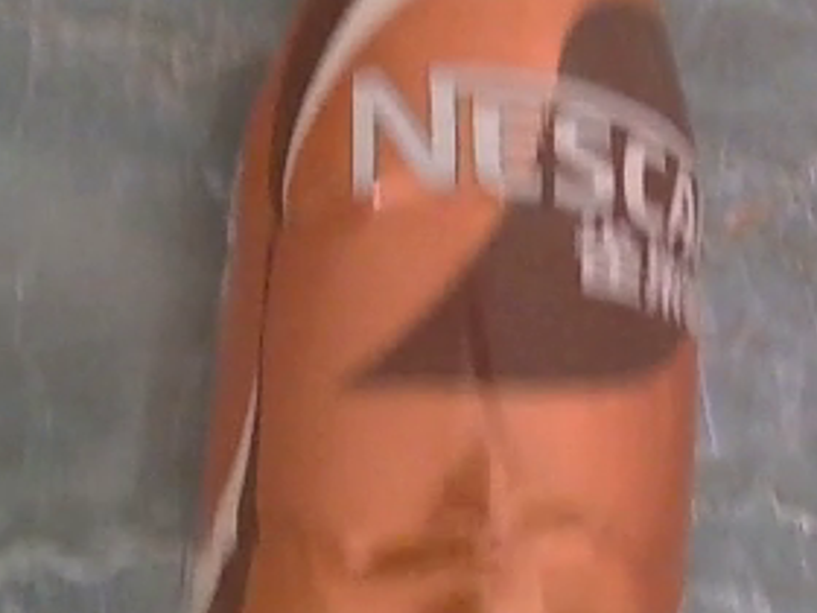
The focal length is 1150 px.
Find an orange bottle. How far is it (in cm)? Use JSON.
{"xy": [442, 564], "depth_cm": 10.7}
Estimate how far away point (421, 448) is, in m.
0.109
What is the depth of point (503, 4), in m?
0.121
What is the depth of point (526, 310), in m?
0.111
